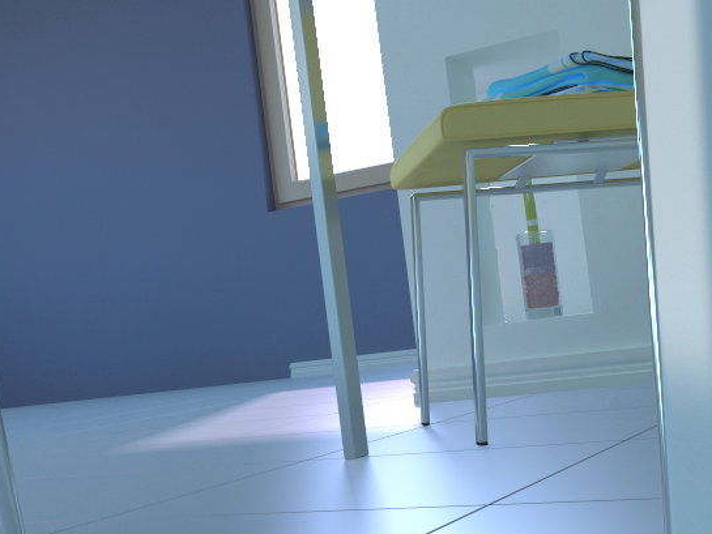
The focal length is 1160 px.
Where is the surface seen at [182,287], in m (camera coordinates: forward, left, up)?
(5.19, 0.78, -0.09)

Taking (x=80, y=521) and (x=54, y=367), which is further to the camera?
(x=54, y=367)

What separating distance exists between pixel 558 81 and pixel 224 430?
0.97 meters

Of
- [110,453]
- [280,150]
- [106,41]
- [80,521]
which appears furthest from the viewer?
[106,41]

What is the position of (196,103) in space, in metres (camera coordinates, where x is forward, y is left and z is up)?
(5.14, 0.70, 0.72)

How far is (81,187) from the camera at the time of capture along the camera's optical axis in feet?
18.0

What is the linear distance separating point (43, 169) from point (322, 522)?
499cm

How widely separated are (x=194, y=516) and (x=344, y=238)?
379 centimetres

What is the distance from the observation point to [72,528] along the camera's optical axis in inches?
40.0

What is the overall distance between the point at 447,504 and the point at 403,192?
4.32 feet

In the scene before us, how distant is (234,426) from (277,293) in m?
2.79

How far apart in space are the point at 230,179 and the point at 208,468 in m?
3.71

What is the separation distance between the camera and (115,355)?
539 cm

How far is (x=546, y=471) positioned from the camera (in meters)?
1.00

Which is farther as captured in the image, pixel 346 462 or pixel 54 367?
pixel 54 367

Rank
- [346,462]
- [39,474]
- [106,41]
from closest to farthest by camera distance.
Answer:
1. [346,462]
2. [39,474]
3. [106,41]

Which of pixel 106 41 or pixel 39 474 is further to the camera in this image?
pixel 106 41

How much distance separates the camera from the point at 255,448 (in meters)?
1.61

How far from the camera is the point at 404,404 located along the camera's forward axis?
86.3 inches

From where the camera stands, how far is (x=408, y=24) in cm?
215

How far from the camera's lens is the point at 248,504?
1.03 meters

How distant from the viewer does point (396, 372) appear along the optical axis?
3958 millimetres

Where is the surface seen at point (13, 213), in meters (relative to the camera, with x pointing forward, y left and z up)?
(5.70, 1.68, 0.26)
